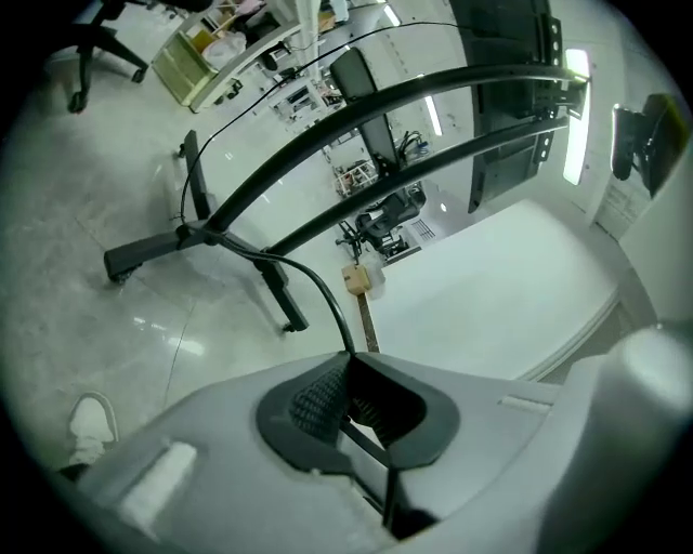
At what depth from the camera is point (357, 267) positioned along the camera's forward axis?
164.9 centimetres

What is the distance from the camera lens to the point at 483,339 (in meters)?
0.920

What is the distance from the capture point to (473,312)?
1.056 m

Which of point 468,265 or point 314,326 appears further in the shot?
point 468,265

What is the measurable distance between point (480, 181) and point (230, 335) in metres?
1.074

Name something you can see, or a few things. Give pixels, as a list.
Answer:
- thin black cable (334, 306)

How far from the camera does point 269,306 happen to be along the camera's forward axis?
1.910ft

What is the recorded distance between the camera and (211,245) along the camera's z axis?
0.361m

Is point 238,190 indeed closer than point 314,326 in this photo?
Yes

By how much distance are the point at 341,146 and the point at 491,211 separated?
463.3 centimetres

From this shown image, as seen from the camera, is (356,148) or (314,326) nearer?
(314,326)

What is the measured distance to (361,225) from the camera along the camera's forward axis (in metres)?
1.871

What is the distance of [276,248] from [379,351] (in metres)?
1.172

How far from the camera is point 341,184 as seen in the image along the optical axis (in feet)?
15.140

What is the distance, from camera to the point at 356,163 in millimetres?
4863

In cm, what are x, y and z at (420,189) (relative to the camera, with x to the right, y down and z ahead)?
(81.0, -94.4, 164.5)

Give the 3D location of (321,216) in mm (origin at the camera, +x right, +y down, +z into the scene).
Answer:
(-79, -160, 445)

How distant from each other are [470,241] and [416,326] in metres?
1.001
